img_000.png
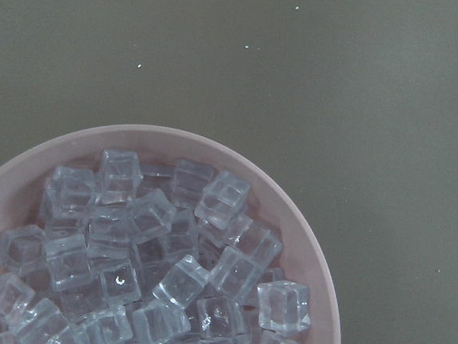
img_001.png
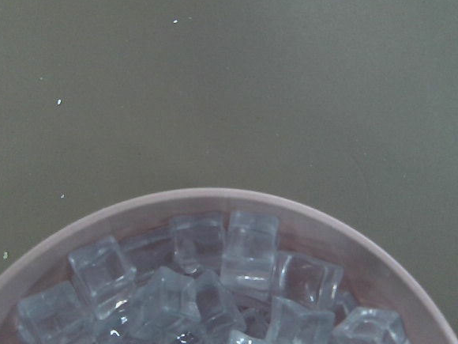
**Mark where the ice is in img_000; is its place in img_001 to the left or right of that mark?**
left

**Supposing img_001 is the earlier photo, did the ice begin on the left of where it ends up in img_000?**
yes

